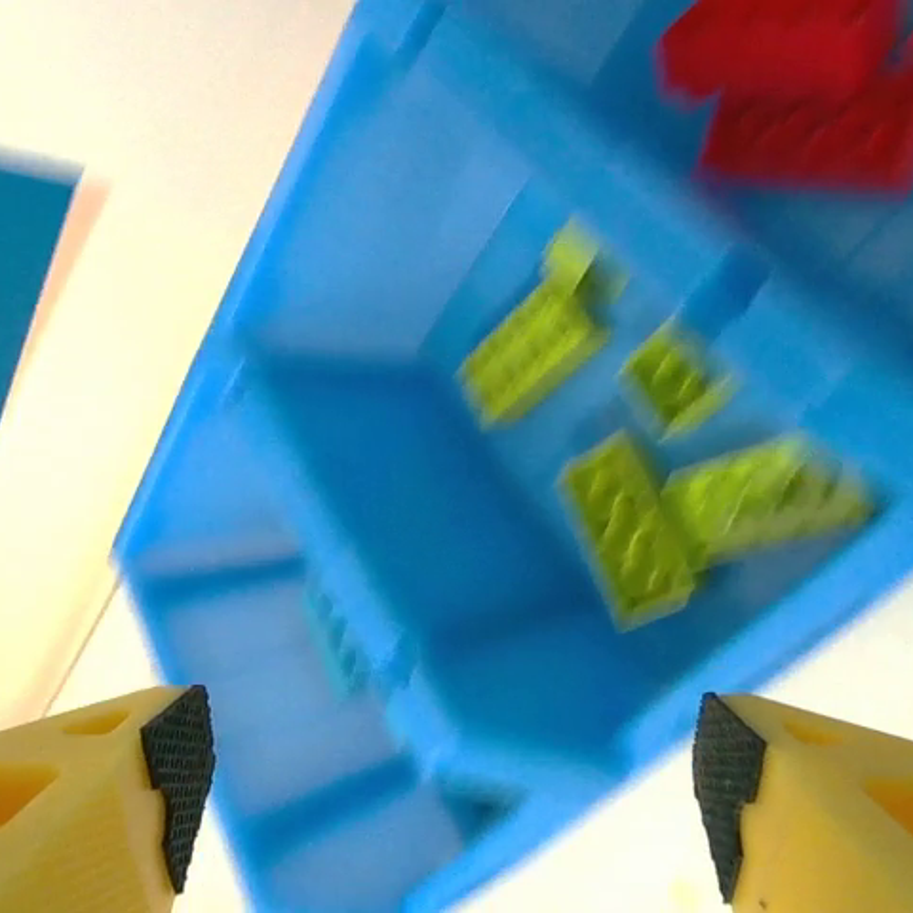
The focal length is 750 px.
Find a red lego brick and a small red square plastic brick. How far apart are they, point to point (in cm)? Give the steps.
Red lego brick: pixel (765, 48), depth ~ 22.2 cm
Small red square plastic brick: pixel (868, 141), depth ~ 22.2 cm
Offset across the image ~ 4.2 cm
Depth offset = 22.2 - 22.2 = 0.0 cm
Distance = sqrt(offset across the image**2 + depth offset**2) = sqrt(4.2**2 + 0.0**2) = 4.2 cm
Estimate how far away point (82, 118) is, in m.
0.363
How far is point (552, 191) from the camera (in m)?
0.199
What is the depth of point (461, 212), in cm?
33.0
